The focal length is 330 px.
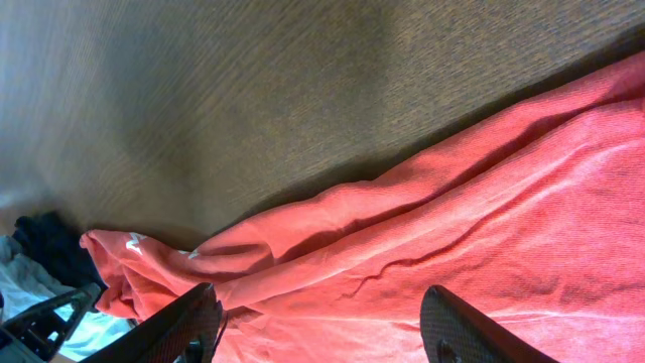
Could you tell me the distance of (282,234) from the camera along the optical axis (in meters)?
0.235

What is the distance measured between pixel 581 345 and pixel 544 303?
0.040 meters

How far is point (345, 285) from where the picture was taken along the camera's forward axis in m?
0.219

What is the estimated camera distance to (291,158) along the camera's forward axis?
21.4 centimetres

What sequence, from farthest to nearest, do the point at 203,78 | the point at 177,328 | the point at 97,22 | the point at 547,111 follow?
1. the point at 97,22
2. the point at 203,78
3. the point at 547,111
4. the point at 177,328

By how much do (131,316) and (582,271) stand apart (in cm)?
50.2

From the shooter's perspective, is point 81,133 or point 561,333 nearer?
point 561,333

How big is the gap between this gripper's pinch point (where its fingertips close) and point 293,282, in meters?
0.143

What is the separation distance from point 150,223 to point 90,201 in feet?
0.478

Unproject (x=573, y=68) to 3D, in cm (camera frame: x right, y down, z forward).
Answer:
(9.4, -4.2, 12.0)

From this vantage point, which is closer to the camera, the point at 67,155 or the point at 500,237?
the point at 500,237

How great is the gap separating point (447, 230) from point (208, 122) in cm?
18.1

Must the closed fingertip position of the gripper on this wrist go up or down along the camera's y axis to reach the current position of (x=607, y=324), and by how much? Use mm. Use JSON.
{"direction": "down", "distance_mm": 31}

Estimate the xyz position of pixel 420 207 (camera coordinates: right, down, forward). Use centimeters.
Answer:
(5.0, 1.3, 16.3)

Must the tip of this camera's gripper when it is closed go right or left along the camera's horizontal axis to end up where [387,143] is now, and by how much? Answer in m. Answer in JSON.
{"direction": "right", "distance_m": 0.036}

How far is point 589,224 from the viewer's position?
131 millimetres

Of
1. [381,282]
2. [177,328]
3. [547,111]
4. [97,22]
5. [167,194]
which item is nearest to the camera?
[177,328]

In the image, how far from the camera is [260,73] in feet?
0.653

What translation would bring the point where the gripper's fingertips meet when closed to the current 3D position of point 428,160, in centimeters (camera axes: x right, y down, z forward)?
(5.2, -4.4, 6.1)

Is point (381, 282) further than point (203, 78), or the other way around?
point (203, 78)

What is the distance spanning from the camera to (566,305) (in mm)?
143

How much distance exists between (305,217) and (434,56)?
121 millimetres

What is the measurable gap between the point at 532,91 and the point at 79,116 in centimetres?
41.9

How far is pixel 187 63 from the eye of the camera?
23.0 centimetres

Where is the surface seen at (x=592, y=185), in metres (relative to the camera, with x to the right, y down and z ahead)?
(0.106, 0.002, 0.125)

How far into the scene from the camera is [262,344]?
32.9 cm

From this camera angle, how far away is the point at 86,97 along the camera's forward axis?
331 millimetres
